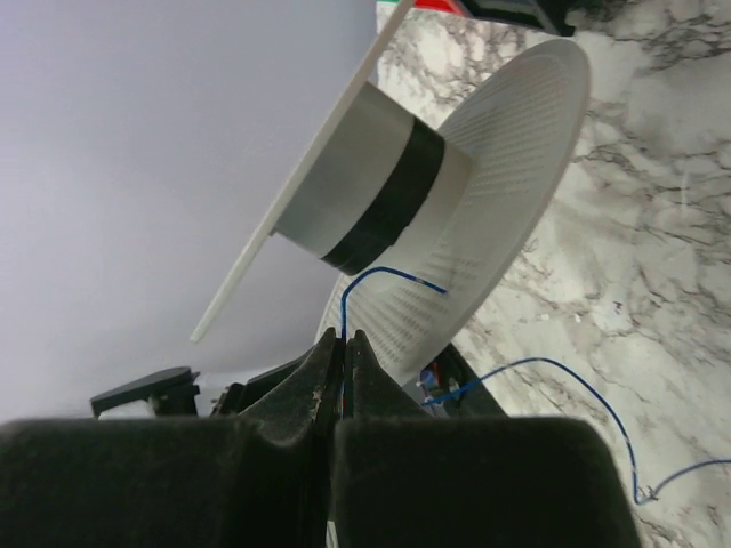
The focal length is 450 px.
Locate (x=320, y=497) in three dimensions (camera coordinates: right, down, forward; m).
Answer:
(-0.007, 0.031, 0.063)

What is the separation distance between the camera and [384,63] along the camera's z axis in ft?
2.14

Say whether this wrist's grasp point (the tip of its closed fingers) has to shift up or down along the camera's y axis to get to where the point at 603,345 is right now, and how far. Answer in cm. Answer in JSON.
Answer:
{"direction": "down", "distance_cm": 3.2}

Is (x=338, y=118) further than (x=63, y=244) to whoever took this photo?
No

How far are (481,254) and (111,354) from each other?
879 millimetres

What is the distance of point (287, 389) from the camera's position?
0.303ft

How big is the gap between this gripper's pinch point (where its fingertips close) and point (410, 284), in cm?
4.4

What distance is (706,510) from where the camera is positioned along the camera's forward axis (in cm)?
27.8

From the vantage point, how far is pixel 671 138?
0.830 feet

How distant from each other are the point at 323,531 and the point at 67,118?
0.75m

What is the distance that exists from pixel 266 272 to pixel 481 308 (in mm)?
474

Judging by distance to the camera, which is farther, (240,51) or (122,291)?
(122,291)

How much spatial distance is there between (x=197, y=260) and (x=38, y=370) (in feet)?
1.16

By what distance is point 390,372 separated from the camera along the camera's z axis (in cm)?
15.4

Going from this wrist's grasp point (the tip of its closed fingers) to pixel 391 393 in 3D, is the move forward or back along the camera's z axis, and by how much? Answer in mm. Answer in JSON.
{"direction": "back", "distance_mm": 60}

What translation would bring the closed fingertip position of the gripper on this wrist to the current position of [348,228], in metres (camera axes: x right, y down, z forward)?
(-0.002, -0.039, 0.032)

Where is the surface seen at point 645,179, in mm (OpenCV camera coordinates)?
(171, -60, 274)

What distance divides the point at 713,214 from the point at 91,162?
2.472 feet

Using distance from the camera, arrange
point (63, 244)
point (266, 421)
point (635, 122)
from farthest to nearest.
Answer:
point (63, 244)
point (635, 122)
point (266, 421)

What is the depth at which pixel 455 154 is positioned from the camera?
0.19m

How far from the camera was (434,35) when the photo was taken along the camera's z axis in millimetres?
493

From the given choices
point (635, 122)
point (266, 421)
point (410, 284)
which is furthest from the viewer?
point (635, 122)

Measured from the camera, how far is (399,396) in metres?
0.09

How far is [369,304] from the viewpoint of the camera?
0.21 meters

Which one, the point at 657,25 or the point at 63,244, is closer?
the point at 657,25

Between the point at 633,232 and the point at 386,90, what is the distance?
469 millimetres

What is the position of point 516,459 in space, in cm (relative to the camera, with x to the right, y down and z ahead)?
(1.1, 1.3, 3.2)
